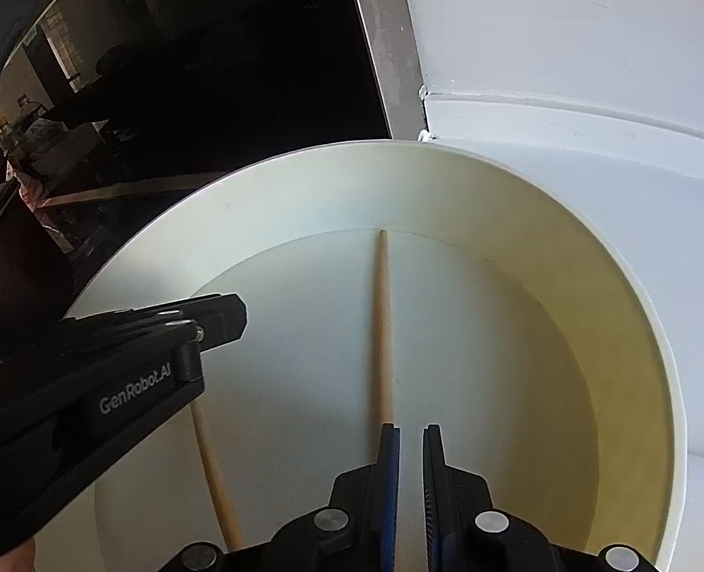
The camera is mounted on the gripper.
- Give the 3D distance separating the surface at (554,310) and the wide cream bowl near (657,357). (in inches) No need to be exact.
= 3
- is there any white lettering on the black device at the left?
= yes, there's white lettering on its side.
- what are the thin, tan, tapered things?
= wooden sticks, like chopsticks
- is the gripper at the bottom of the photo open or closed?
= slightly open
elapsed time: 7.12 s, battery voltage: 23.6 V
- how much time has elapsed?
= 7.12 s
